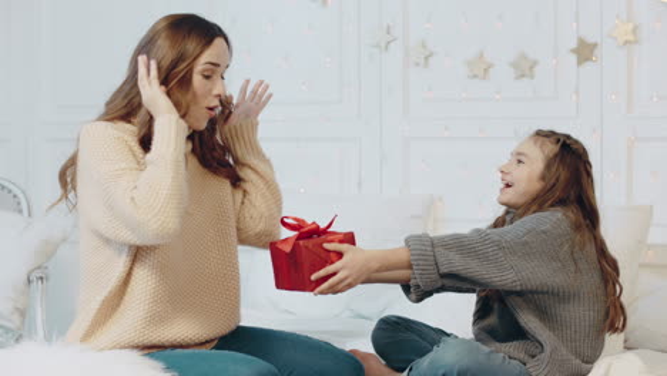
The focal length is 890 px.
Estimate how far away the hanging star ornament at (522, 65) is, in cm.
318.6
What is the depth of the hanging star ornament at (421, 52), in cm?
328.1
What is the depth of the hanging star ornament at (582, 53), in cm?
312.1
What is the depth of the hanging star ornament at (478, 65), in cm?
322.9
